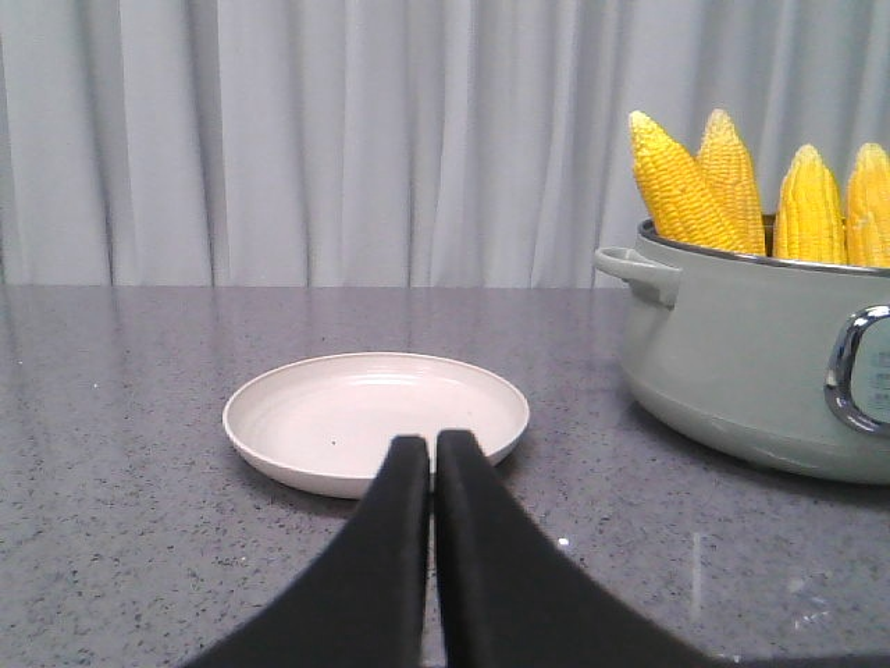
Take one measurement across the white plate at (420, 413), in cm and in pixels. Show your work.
Actual size ≈ 19.2 cm
Edges: (233, 445), (525, 396)
Size in pixels = √((525 − 233)² + (445 − 396)²) = 296 px
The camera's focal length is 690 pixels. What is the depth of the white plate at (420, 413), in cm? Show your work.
Depth = focal length × actual size ÷ size in pixels = 690 × 19.2 ÷ 296 = 44.8 cm
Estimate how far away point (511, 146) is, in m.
0.855
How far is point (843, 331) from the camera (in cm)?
36.5
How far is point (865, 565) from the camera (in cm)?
33.8
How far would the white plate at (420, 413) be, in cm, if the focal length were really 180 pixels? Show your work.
Depth = focal length × actual size ÷ size in pixels = 180 × 19.2 ÷ 296 = 11.7 cm
